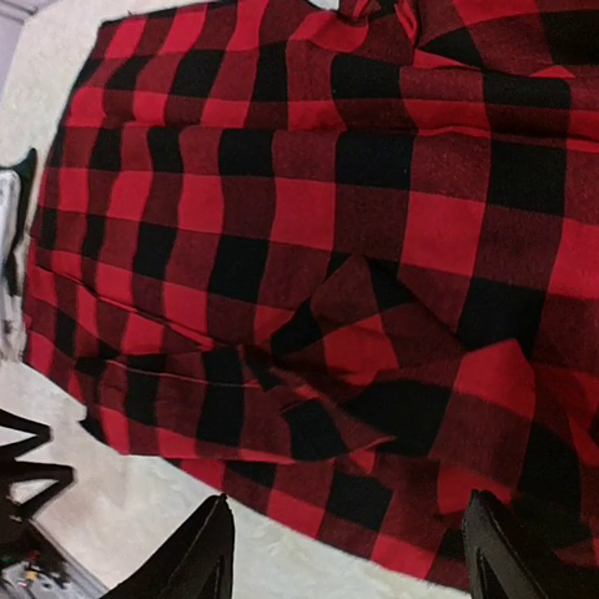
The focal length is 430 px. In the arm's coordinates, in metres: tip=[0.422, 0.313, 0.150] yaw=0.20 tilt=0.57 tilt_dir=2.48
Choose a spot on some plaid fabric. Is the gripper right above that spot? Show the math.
Plaid fabric: pixel (348, 225)
Going straight down, the gripper lands at: (419, 427)
Gap right in the picture: about -0.052 m
Gap up in the picture: about 0.092 m
Picture right, in the arm's axes = (cos(yaw), sin(yaw)) = (cos(0.20), sin(0.20)) = (0.980, 0.199)
Picture up, in the arm's axes = (-sin(yaw), cos(yaw)) = (-0.199, 0.980)
Move = gap right * picture right + gap up * picture up = -0.052 * (0.980, 0.199) + 0.092 * (-0.199, 0.980) = (-0.069, 0.080) m
Goal = tip + move = (0.422, 0.313) + (-0.069, 0.080) = (0.353, 0.393) m
Distance to move = sqrt((-0.069)^2 + 0.080^2) = 0.106 m
Lined up (within 0.02 m)? 0.106 >= 0.02, so no
